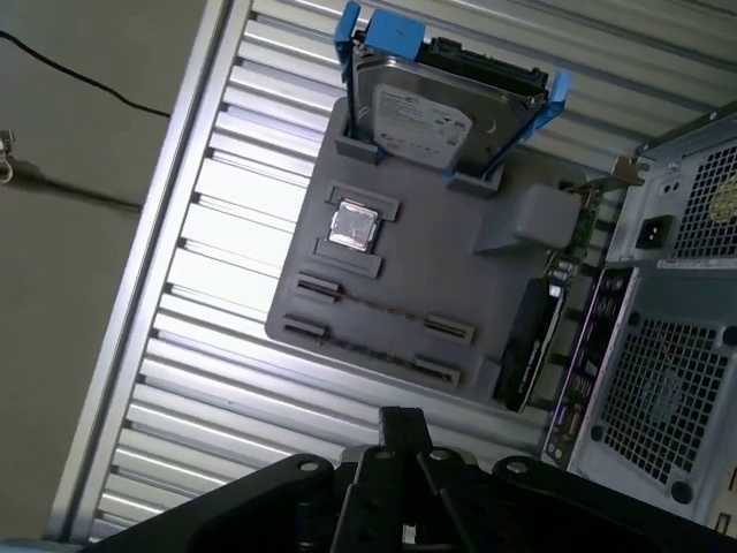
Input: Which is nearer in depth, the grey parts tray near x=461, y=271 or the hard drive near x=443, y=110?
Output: The hard drive is nearer the lens.
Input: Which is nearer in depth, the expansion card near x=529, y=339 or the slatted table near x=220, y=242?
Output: The expansion card is nearer the lens.
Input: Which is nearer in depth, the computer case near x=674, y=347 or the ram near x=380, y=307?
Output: The computer case is nearer the lens.
